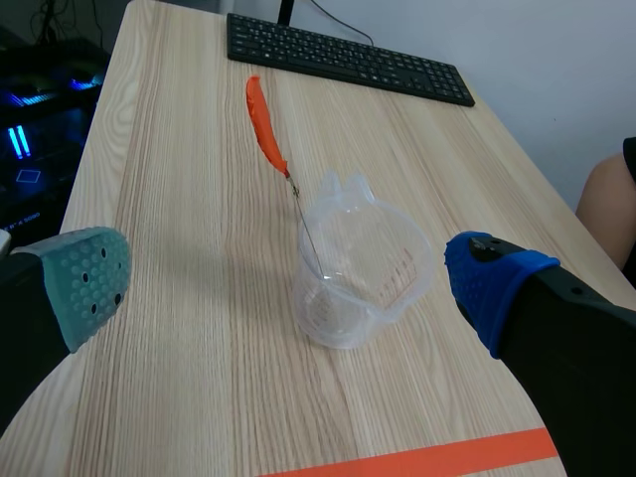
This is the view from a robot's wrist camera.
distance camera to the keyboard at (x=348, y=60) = 60.9 cm.
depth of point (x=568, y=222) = 51.2 cm.
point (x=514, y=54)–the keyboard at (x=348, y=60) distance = 32.7 cm.
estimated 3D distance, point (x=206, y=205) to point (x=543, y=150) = 69.2 cm.
